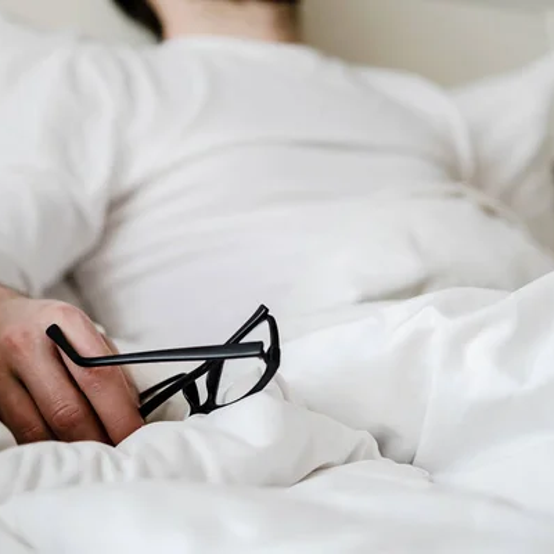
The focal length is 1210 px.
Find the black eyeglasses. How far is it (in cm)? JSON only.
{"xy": [208, 367], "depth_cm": 78.5}
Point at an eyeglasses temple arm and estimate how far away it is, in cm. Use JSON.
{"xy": [161, 353], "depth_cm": 76.7}
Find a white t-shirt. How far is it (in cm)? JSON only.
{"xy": [219, 187], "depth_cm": 127.7}
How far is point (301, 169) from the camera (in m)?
1.325
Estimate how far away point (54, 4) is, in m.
1.538
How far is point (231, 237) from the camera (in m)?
1.252
